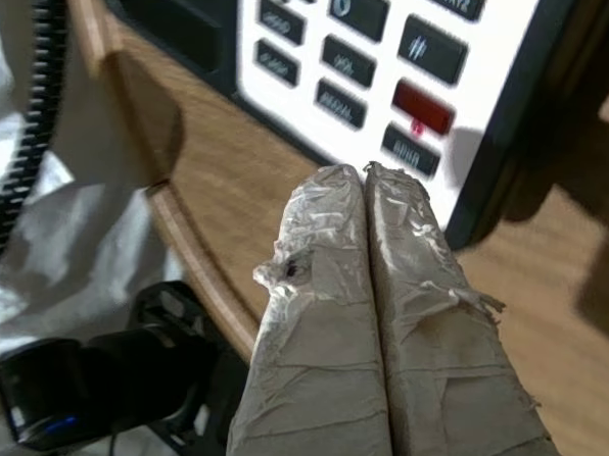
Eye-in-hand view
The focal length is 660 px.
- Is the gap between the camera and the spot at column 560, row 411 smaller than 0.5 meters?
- yes
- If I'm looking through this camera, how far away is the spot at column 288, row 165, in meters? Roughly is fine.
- Roughly 0.23 meters from the viewpoint.
